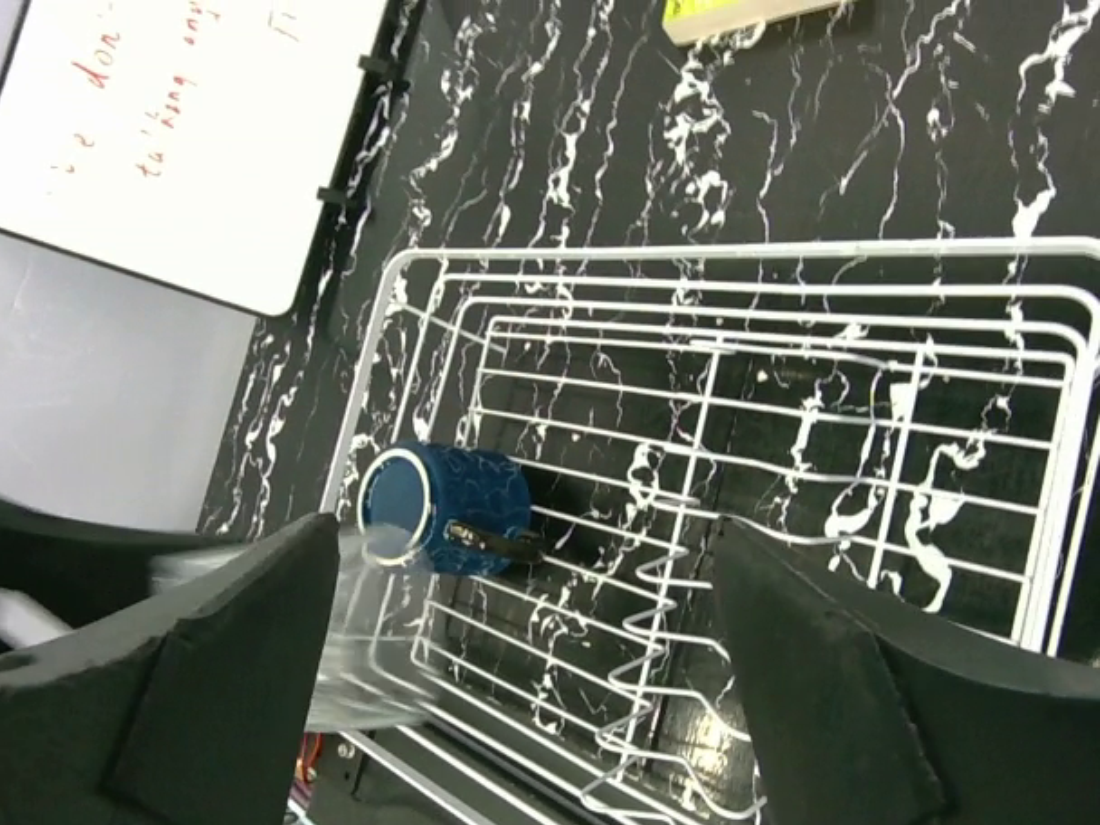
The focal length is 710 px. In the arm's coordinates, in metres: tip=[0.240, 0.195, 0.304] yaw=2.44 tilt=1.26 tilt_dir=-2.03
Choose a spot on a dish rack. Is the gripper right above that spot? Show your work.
Dish rack: at (876, 402)
Going straight down, the gripper lands at: (866, 609)
Error right in the picture: about 0.021 m
Error up in the picture: about 0.110 m
Picture right, in the arm's axes = (cos(yaw), sin(yaw)) = (cos(2.44), sin(2.44)) = (-0.764, 0.645)
Picture up, in the arm's axes = (-sin(yaw), cos(yaw)) = (-0.645, -0.764)
Move = error right * picture right + error up * picture up = 0.021 * (-0.764, 0.645) + 0.110 * (-0.645, -0.764) = (-0.087, -0.070) m
Target = tip + move = (0.240, 0.195) + (-0.087, -0.070) = (0.153, 0.125) m
Distance to move = sqrt((-0.087)^2 + (-0.070)^2) = 0.112 m
Lined up (within 0.02 m)? 0.112 >= 0.02, so no
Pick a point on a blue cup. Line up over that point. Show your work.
Blue cup: at (462, 505)
Going straight down, the gripper lands at: (866, 609)
Error right in the picture: about -0.203 m
Error up in the picture: about 0.070 m
Picture right, in the arm's axes = (cos(yaw), sin(yaw)) = (cos(2.44), sin(2.44)) = (-0.764, 0.645)
Picture up, in the arm's axes = (-sin(yaw), cos(yaw)) = (-0.645, -0.764)
Move = error right * picture right + error up * picture up = -0.203 * (-0.764, 0.645) + 0.070 * (-0.645, -0.764) = (0.110, -0.184) m
Target = tip + move = (0.240, 0.195) + (0.110, -0.184) = (0.350, 0.011) m
Distance to move = sqrt(0.110^2 + (-0.184)^2) = 0.214 m
Already lined up (within 0.02 m)? 0.214 >= 0.02, so no
